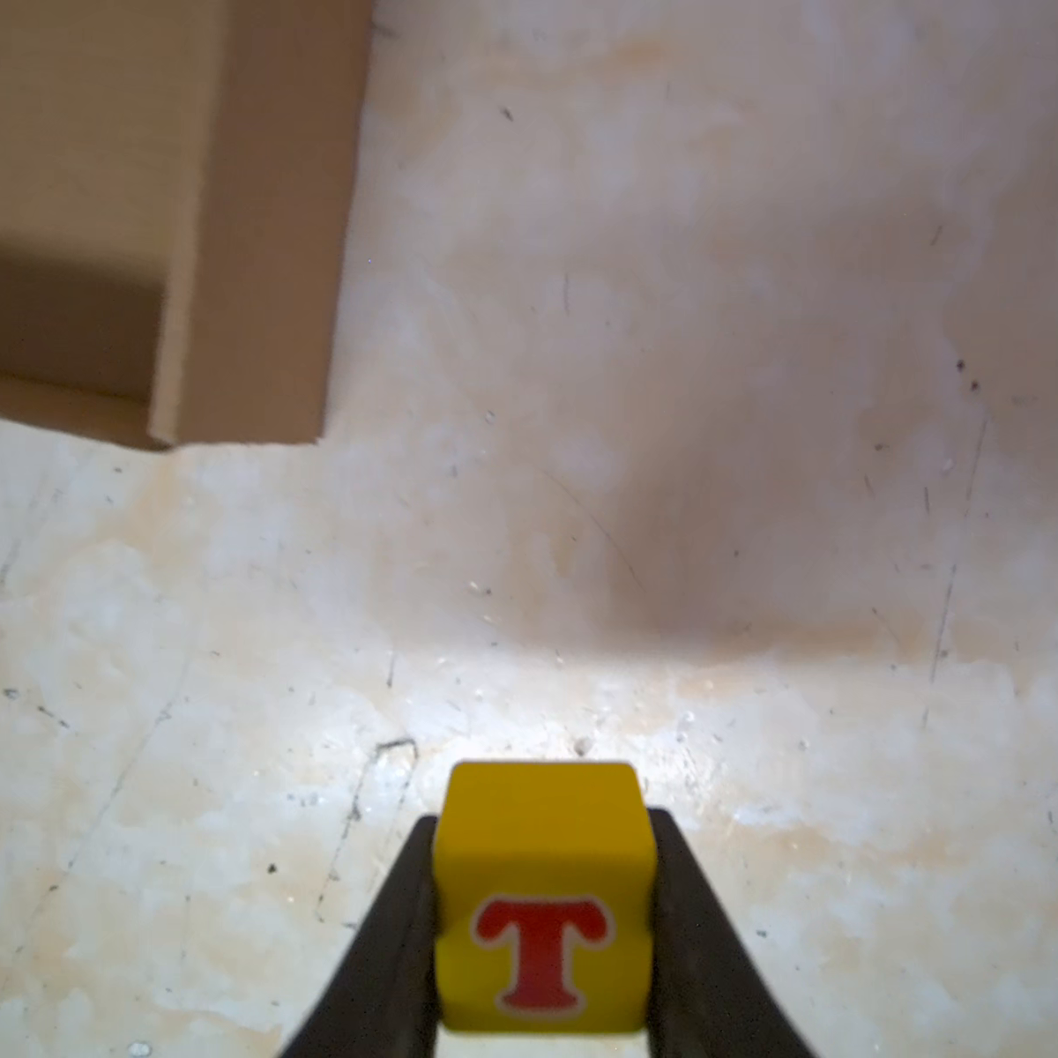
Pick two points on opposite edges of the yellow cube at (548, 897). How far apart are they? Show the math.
Real span ≈ 2.6 cm
Opposite edges: (437, 897), (650, 897)
Span in the image = 650 - 437 = 213 px
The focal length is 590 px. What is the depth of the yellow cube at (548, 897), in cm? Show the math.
Distance = focal length × real span / span in the image = 590 × 2.6 / 213 = 7.2 cm
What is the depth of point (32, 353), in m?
0.153
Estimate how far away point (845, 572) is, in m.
0.139
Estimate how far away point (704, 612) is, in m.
0.144
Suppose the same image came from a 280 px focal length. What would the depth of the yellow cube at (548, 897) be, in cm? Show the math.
Distance = focal length × real span / span in the image = 280 × 2.6 / 213 = 3.4 cm
